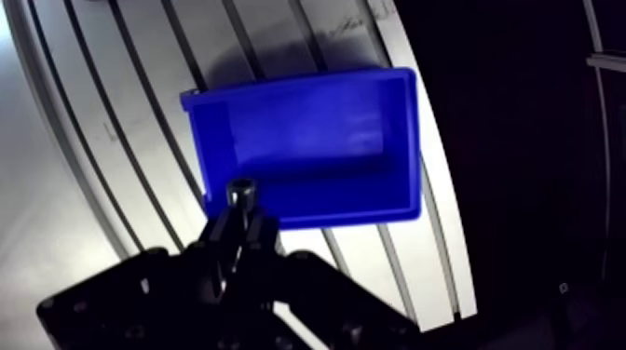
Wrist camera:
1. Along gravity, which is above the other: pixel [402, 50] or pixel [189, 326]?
Pixel [189, 326].
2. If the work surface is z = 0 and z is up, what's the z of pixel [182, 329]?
Approx. 23.0 cm.
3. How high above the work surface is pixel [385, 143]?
Approx. 0.0 cm.
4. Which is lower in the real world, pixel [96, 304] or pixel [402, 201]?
Pixel [402, 201].
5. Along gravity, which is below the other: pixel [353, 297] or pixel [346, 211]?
Pixel [346, 211].
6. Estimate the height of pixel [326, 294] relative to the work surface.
Approx. 20.3 cm.
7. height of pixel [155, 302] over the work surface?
Approx. 22.1 cm.
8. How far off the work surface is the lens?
Approx. 29.3 cm.
